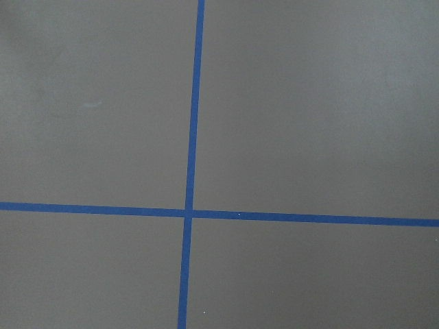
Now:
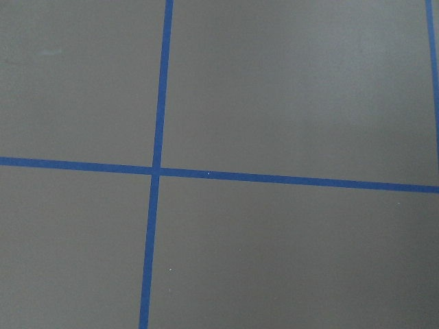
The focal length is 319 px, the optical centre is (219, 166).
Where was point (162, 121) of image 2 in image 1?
[193, 165]
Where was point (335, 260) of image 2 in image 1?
[371, 300]
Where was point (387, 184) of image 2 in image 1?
[423, 220]
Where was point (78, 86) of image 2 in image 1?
[116, 135]
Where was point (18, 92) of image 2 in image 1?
[62, 144]
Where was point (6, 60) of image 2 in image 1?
[52, 115]
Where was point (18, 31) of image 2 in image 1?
[62, 87]
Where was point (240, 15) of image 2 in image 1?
[264, 59]
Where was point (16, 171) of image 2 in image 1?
[61, 217]
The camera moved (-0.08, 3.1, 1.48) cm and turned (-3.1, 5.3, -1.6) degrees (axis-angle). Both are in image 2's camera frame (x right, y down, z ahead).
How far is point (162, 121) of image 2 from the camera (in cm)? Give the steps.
In image 1: (193, 165)
Lens distortion: small
With the camera's turn undone = (193, 165) rotated by (3.1, -5.3, 1.6) degrees = (163, 146)
Parallax in y = 146 - 121 = 25 px
Pixels from centre = 146 - 166 = -20 px
Depth = (focal length * move down - pixels from centre * move ahead) / parallax = (319 * 3.1 - (-20) * 1.48) / 25 = (988.9 - (-29.6)) / 25 = 1018.5 / 25 = 40.7 cm
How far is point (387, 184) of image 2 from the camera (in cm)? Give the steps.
In image 1: (423, 220)
Lens distortion: small
With the camera's turn undone = (423, 220) rotated by (3.1, -5.3, 1.6) degrees = (381, 205)
Parallax in y = 205 - 184 = 21 px
Pixels from centre = 205 - 166 = 39 px
Depth = (focal length * move down - pixels from centre * move ahead) / parallax = (319 * 3.1 - 39 * 1.48) / 21 = (988.9 - 57.72) / 21 = 931.18 / 21 = 44.3 cm
